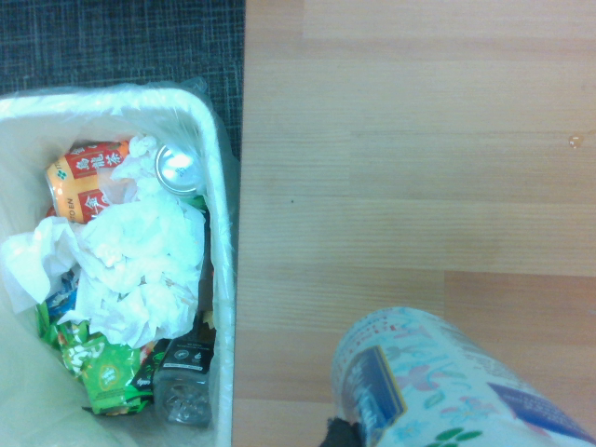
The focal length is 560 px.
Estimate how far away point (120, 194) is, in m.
0.557
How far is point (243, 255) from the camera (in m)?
0.356
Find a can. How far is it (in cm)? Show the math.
Location: (79, 200)
Endpoints: (84, 147), (98, 211)
Apparent size = √((98 − 84)² + (211 − 147)²) = 66 px
True size ≈ 6.5 cm
Depth = focal length × true size ÷ apparent size = 560 × 6.5 ÷ 66 = 55.2 cm
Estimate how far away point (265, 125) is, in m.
0.353
